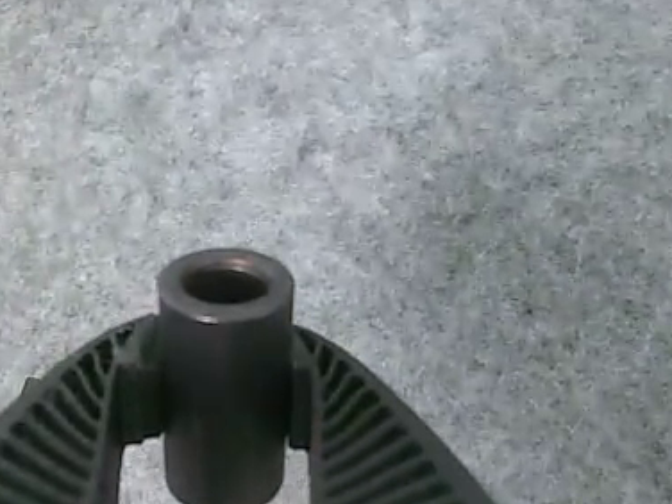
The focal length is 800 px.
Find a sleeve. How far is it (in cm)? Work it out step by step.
Position in the image: (222, 381)
Edges: (161, 382), (292, 382)
Apparent size = 292 - 161 = 131 px
Physical size ~ 1.9 cm
Distance = focal length * physical size / apparent size = 800 * 1.9 / 131 = 11.6 cm
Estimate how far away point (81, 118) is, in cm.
28.6
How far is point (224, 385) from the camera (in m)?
0.11
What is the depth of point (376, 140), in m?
0.25
